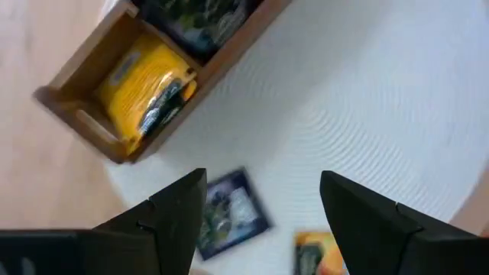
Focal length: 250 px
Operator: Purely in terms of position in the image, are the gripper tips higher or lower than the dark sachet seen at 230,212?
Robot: Higher
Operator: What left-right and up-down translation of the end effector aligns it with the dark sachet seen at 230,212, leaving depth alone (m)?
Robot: Left by 0.026 metres, then down by 0.089 metres
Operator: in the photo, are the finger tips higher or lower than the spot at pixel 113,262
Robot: Higher
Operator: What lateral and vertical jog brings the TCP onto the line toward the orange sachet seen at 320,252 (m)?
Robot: Right by 0.060 metres, then down by 0.126 metres
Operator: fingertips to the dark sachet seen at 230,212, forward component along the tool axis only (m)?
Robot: 0.100 metres
